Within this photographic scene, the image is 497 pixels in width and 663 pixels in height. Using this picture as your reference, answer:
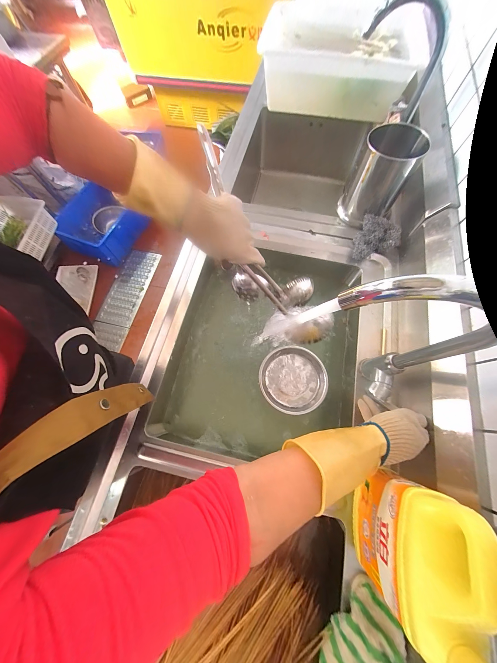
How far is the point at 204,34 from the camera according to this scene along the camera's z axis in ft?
4.44

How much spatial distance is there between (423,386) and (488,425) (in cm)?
14.7

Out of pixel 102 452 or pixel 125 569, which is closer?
pixel 125 569

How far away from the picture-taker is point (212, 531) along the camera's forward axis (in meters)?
0.18

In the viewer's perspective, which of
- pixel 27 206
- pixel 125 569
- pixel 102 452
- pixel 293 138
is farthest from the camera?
pixel 27 206

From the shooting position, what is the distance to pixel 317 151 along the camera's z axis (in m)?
0.94

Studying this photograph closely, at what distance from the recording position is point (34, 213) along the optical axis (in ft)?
4.37

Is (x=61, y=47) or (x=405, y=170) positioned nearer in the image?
(x=405, y=170)

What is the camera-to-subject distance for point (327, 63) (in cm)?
67.1

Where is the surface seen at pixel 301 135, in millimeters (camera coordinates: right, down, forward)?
(217, -796, 880)

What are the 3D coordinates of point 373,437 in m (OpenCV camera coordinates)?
(0.178, 0.150, 0.308)

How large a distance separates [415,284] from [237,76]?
233.8cm

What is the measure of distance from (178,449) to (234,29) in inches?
91.11

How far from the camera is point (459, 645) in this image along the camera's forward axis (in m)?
0.20

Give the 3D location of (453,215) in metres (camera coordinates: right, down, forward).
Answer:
(0.419, -0.238, 0.443)

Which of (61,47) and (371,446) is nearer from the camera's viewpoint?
(371,446)

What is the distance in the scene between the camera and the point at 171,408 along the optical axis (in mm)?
548

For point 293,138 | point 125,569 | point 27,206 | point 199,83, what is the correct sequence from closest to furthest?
point 125,569 → point 293,138 → point 27,206 → point 199,83

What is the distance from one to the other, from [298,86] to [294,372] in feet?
3.06

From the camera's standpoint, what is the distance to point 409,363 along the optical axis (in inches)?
14.10

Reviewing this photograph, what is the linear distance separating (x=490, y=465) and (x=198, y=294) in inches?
25.95

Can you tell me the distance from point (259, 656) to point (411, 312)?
66.9 centimetres

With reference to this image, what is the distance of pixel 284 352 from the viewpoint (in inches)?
22.67
